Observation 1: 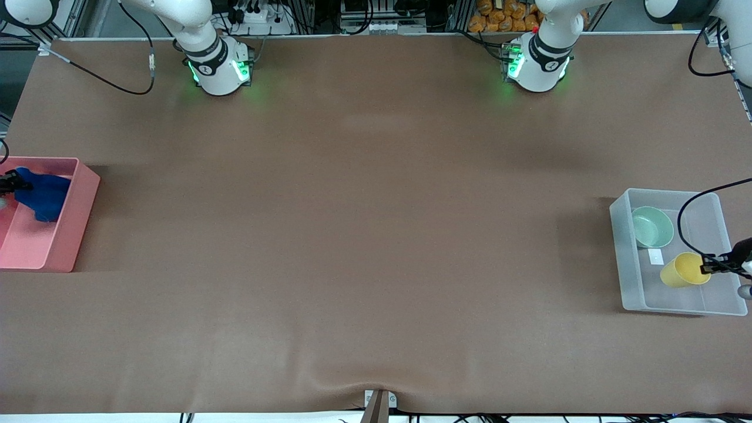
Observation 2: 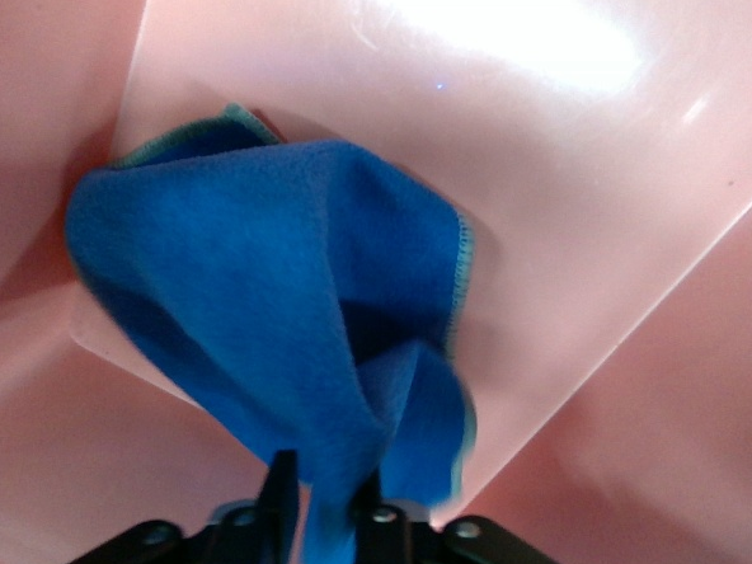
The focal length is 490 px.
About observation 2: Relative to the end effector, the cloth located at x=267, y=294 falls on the left.
